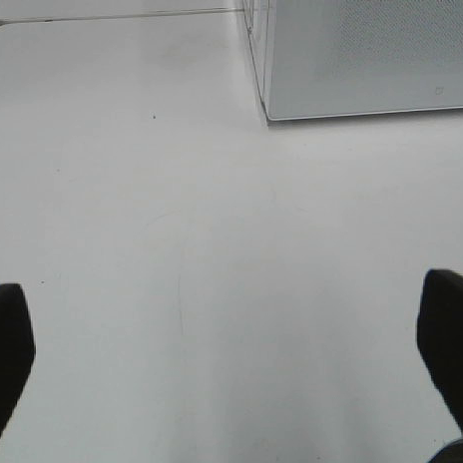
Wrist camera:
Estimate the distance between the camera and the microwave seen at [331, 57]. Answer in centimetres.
47.4 centimetres
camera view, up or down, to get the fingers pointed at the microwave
up
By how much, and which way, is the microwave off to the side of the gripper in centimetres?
right by 10.6 centimetres
